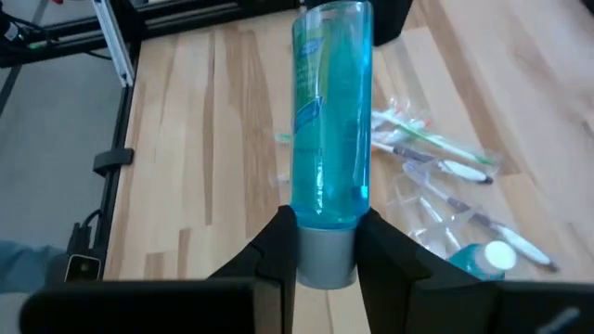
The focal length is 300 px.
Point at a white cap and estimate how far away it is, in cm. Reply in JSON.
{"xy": [327, 245], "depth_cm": 9.2}
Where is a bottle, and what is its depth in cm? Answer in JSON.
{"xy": [332, 32], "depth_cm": 9.5}
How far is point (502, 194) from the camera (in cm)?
35.0
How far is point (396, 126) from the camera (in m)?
0.385
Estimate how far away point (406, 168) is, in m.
0.374
